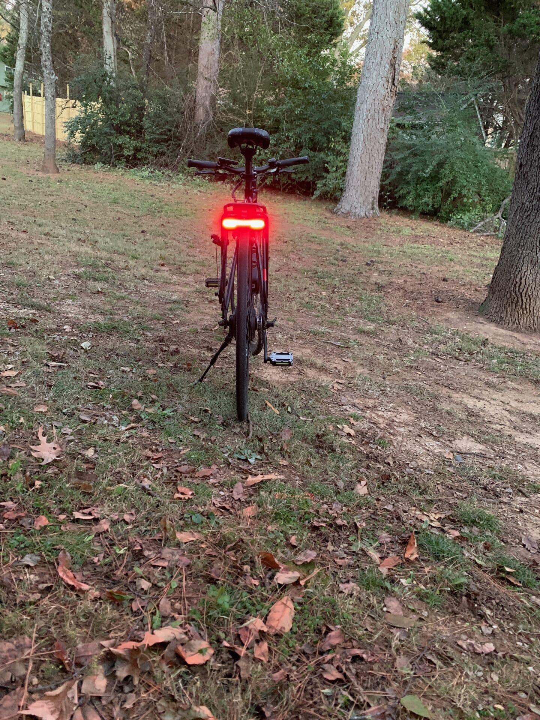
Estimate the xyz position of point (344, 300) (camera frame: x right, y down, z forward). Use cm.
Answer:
(92, -73, 642)

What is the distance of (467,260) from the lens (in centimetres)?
945

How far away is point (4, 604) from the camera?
1.83 m

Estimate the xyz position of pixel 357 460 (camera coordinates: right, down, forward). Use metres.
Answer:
(0.52, 0.60, 3.09)

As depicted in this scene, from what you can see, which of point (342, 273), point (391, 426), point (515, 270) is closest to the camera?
point (391, 426)

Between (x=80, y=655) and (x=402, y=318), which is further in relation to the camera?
(x=402, y=318)

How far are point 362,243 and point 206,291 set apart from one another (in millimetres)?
5113

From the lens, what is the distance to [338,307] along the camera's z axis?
6.15 meters

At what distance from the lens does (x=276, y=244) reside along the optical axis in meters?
9.19

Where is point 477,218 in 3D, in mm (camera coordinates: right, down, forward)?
(5118, -3506, 12898)

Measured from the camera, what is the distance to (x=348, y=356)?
469cm

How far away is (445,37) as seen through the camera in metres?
16.8

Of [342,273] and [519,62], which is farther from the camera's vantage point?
[519,62]

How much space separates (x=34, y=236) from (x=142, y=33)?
19.7 m

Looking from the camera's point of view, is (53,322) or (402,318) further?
(402,318)

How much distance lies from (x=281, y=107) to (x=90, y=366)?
1372 centimetres

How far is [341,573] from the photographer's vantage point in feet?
7.30

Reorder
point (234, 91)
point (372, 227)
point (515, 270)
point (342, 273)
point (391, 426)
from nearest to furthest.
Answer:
point (391, 426), point (515, 270), point (342, 273), point (372, 227), point (234, 91)

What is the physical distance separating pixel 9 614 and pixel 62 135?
26479 millimetres

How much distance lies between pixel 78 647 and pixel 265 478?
125 centimetres

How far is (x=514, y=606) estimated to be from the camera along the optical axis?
218cm

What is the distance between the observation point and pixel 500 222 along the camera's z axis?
12.6 m

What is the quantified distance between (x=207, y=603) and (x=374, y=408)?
7.03 feet
